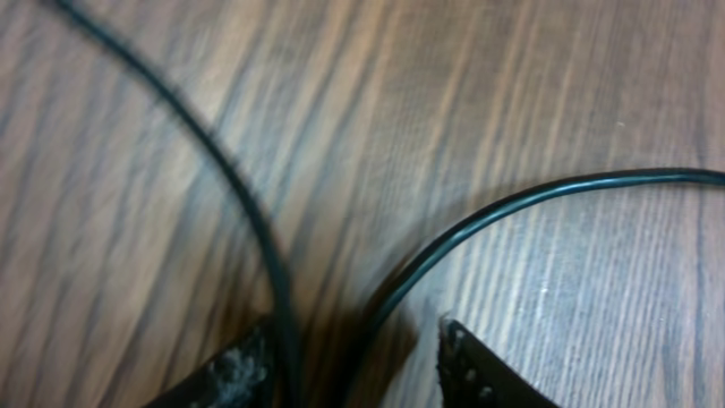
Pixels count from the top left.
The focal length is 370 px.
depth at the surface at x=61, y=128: 0.093 m
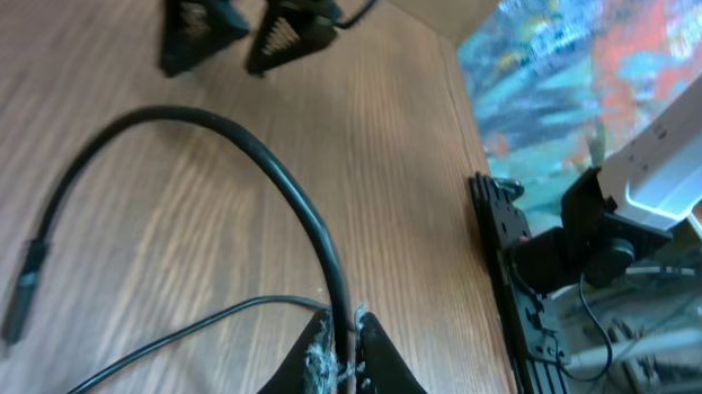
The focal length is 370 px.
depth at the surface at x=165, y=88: 0.332 m
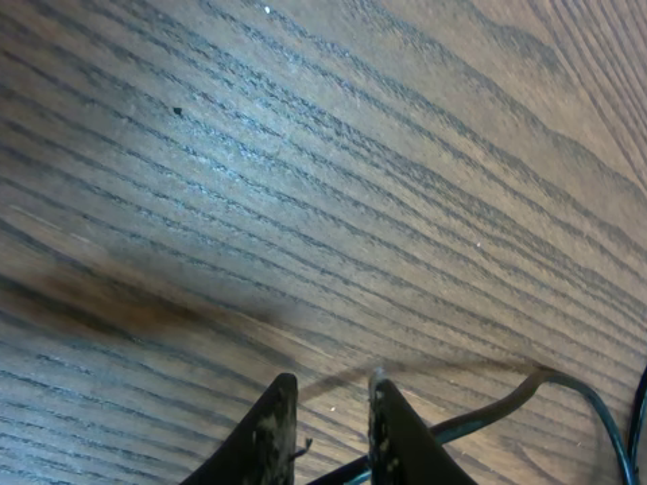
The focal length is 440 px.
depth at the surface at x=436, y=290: 0.140 m
